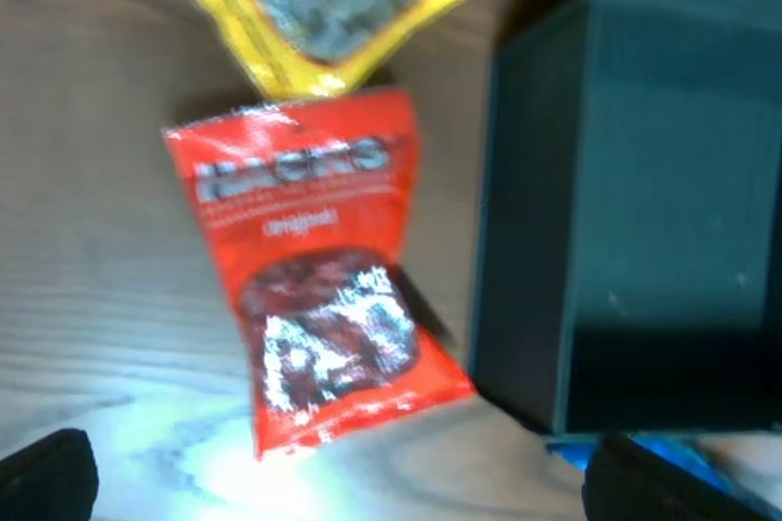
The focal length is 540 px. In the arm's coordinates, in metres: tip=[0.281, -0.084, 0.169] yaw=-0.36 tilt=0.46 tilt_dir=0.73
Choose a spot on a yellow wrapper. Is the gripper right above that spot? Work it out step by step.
Yellow wrapper: pixel (311, 25)
Where the gripper would land: (258, 328)
Offset right in the picture ≈ 0.024 m
Offset up in the picture ≈ 0.138 m
Picture right, in the arm's axes = (cos(yaw), sin(yaw)) = (cos(-0.36), sin(-0.36)) = (0.936, -0.352)
Picture up, in the arm's axes = (-sin(yaw), cos(yaw)) = (0.352, 0.936)
Move = offset right × picture right + offset up × picture up = 0.024 × (0.936, -0.352) + 0.138 × (0.352, 0.936) = (0.071, 0.121) m
Goal = tip + move = (0.281, -0.084) + (0.071, 0.121) = (0.352, 0.037) m
Length of the move = √(0.071² + 0.121²) = 0.140 m
Lined up (within 0.02 m)? 0.140 ≥ 0.02, so no
